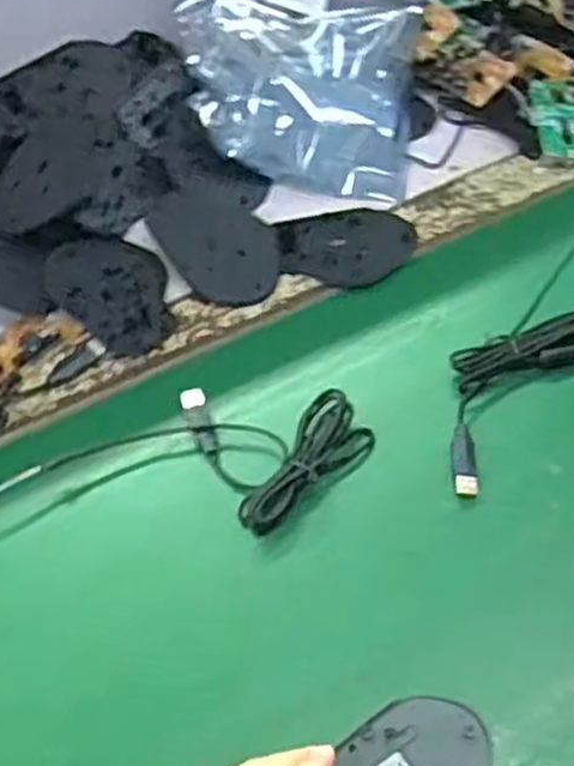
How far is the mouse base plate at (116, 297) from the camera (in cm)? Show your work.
Edge pixels: (43, 282), (167, 282)
Actual size ≈ 8.6 cm
Apparent size = 167 - 43 = 124 px
Focal length ≈ 890 px
Depth = focal length * actual size / apparent size = 890 * 8.6 / 124 = 61.7 cm
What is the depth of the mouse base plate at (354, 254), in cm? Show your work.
Edge pixels: (280, 260), (417, 240)
Actual size ≈ 10.2 cm
Apparent size = sqrt((417 - 280)^2 + (260 - 240)^2) = 138 px
Depth = focal length * actual size / apparent size = 890 * 10.2 / 138 = 65.8 cm
